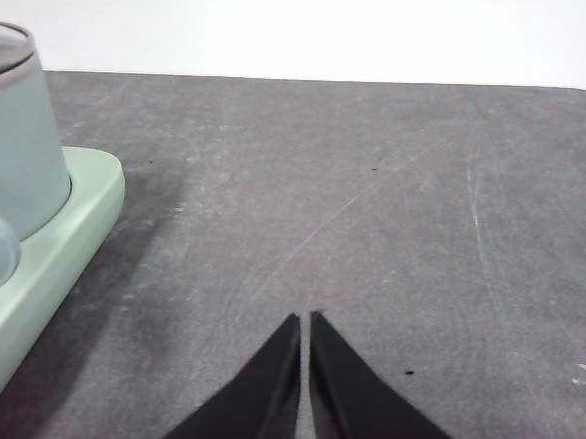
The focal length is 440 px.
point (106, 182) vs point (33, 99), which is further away point (106, 182)
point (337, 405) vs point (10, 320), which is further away point (10, 320)
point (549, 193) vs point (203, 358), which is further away point (549, 193)
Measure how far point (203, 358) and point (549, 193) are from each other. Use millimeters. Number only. 352
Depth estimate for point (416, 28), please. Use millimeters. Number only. 650
